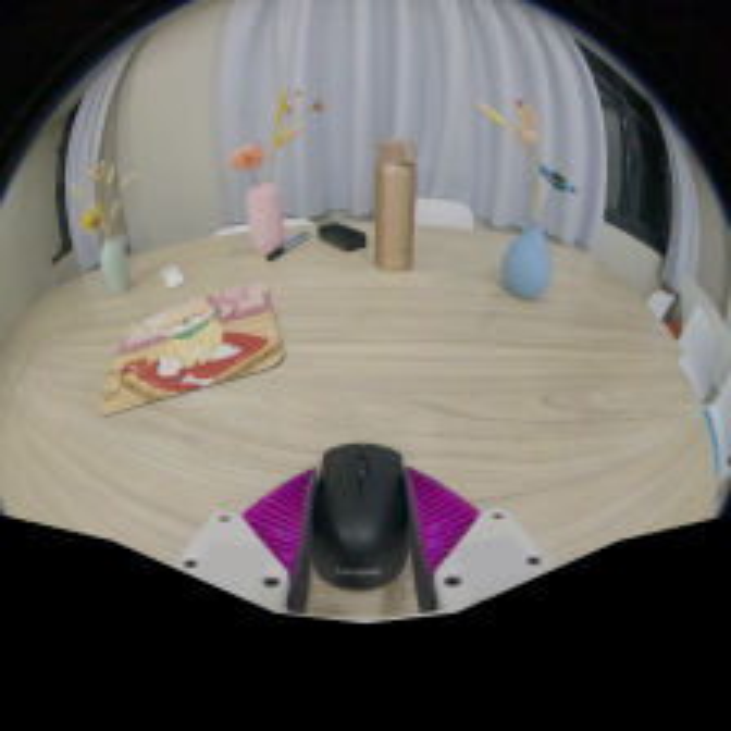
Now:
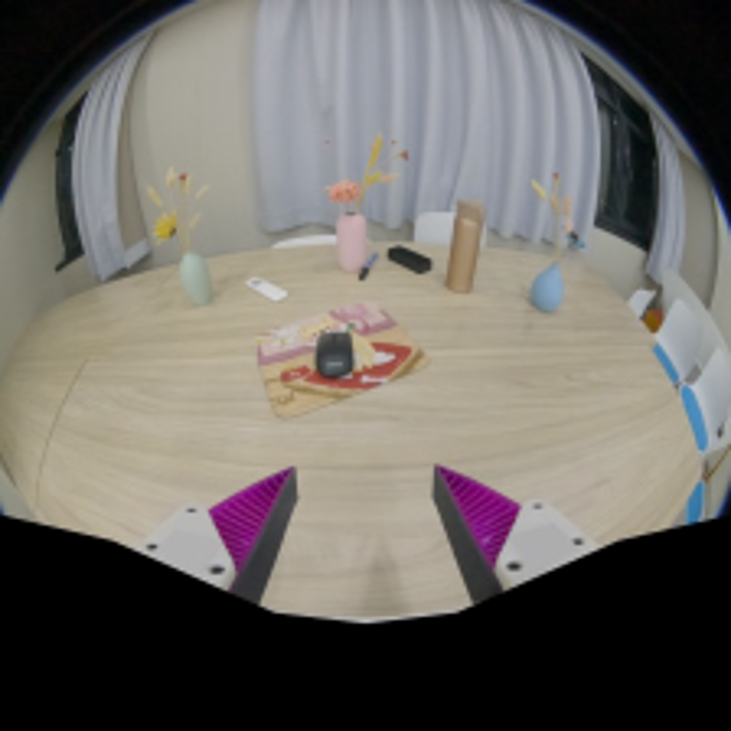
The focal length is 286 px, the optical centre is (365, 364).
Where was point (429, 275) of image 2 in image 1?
[360, 252]
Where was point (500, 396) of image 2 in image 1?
[385, 428]
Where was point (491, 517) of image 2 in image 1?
on the gripper
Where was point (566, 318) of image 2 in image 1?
[558, 309]
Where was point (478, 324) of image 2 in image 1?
[398, 309]
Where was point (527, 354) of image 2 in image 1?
[471, 355]
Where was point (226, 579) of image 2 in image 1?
on the gripper
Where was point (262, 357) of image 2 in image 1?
[122, 347]
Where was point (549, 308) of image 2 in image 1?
[531, 293]
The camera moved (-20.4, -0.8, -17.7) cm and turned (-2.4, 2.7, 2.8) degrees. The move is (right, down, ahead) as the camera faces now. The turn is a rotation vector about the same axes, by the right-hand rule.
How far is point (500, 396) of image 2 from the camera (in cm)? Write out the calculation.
Match in image 1: (385, 428)
Lens distortion: too large to triangulate
Depth by eye ≈ 41.2 cm
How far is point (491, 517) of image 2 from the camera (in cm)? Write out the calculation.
Match in image 1: it moves with the camera, so can't triangulate
Depth by eye ≈ 9.6 cm
